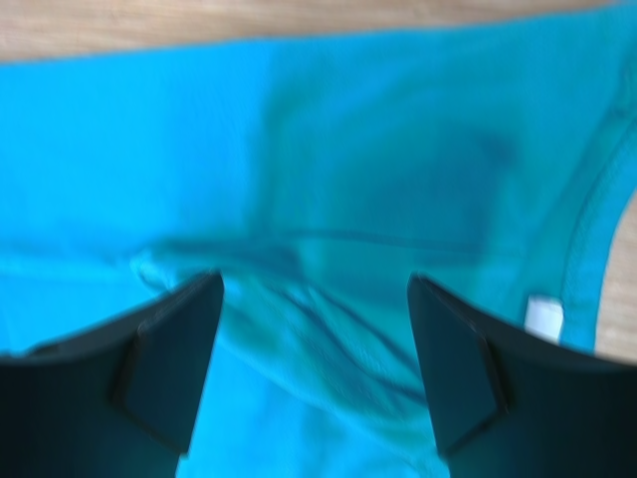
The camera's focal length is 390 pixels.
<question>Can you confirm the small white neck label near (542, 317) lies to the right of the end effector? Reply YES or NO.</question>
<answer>YES</answer>
